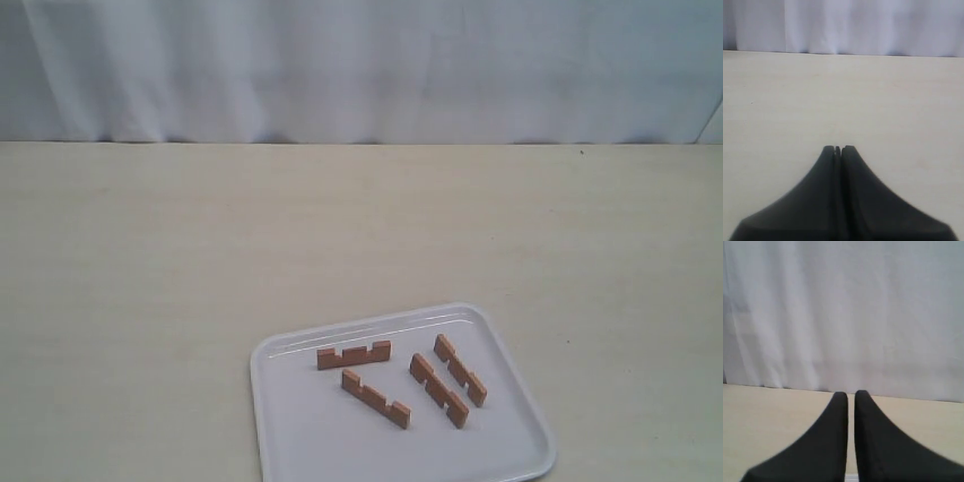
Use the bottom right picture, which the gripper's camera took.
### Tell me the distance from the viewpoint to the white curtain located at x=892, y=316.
67.5 centimeters.

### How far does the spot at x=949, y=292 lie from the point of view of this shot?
61.5 centimeters.

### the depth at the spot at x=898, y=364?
73.4 centimeters.

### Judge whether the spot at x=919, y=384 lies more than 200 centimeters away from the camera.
No.

